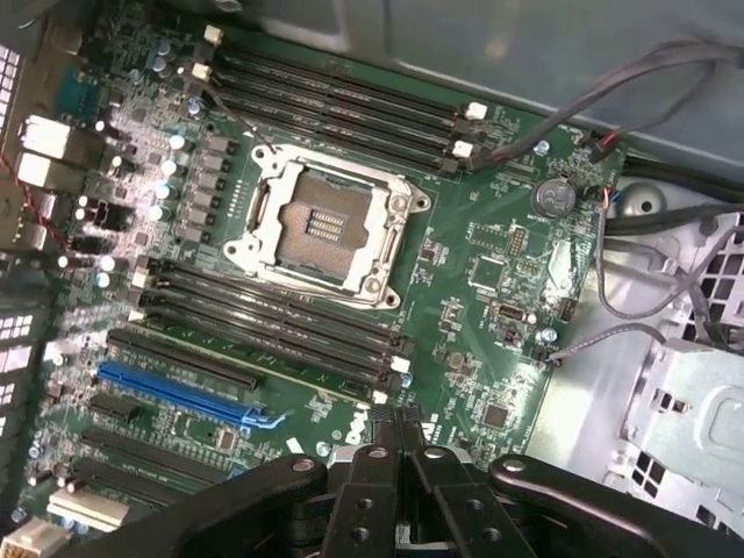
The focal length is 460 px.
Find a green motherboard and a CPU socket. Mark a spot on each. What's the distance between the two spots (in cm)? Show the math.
Green motherboard: at (481, 284), depth ≈ 25.2 cm
CPU socket: at (327, 220), depth ≈ 25.4 cm
Difference in the image plane ≈ 9.2 cm
Depth difference = 25.4 - 25.2 = 0.2 cm
Total distance = √(difference in the image plane² + depth difference²) = √(9.2² + 0.2²) = 9.2 cm
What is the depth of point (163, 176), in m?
0.260
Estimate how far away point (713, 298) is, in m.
0.238
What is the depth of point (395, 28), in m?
0.209
